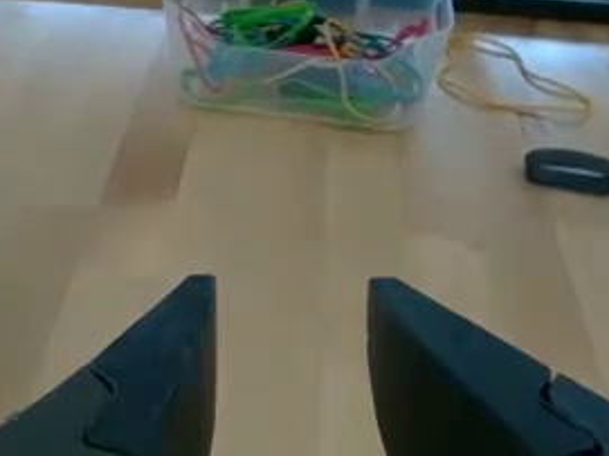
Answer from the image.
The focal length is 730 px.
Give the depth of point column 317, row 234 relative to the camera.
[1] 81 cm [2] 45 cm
2
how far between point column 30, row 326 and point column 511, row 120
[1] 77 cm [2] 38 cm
2
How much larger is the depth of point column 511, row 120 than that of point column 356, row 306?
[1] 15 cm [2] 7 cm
1
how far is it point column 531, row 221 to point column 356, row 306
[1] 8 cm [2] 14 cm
2
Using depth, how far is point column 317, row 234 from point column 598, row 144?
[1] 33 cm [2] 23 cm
2
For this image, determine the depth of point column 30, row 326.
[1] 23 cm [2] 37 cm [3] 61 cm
2
